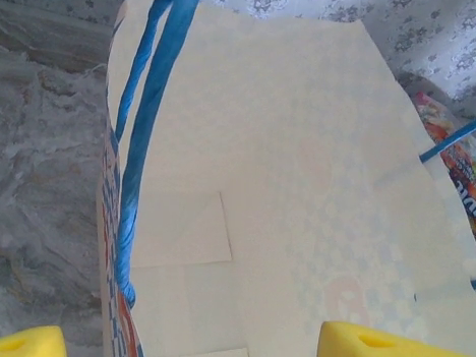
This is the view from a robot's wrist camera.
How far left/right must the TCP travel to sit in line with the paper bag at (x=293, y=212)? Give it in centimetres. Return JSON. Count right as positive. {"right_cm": 10.1}
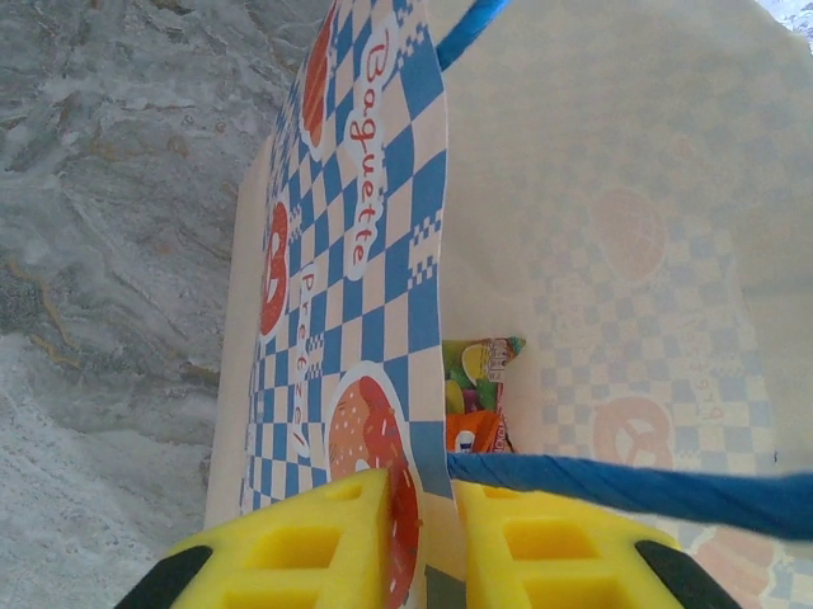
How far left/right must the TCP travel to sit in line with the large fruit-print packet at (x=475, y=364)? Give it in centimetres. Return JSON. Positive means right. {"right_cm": 3.6}
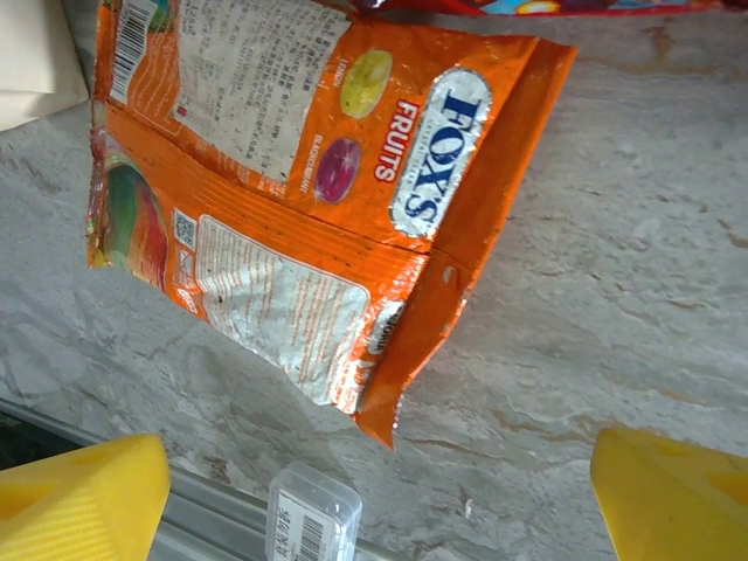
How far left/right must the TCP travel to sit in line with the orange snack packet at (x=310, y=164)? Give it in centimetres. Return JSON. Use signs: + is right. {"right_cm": -1.9}
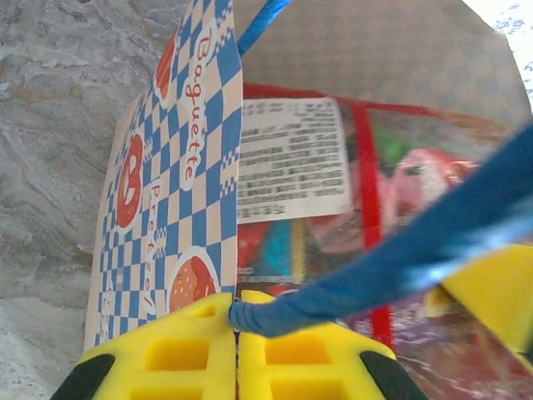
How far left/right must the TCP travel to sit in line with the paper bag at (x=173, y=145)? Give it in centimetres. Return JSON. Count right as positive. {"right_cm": -2.5}
